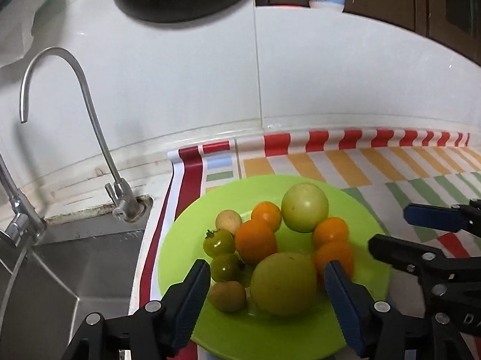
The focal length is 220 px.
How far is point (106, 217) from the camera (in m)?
0.292
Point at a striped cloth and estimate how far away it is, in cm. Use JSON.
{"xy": [395, 163], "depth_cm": 33.9}
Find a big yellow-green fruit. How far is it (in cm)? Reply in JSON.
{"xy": [283, 283], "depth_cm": 13.8}
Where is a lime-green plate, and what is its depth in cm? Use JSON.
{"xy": [288, 340], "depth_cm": 13.9}
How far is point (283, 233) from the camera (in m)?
0.230
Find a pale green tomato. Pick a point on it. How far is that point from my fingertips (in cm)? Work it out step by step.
Where the fingertips would meet: pixel (266, 264), depth ≈ 13.1 cm
Pale green tomato: pixel (304, 207), depth ≈ 20.8 cm
Forward = object depth - fingertip depth = 20.8 - 13.1 = 7.7 cm
Right of the fingertips ≈ 3.6 cm
Down from the fingertips ≈ -3.4 cm
Distance = √(forward² + right² + down²) = √(7.7² + 3.6² + (-3.4)²) = 9.2 cm
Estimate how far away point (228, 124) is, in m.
0.335
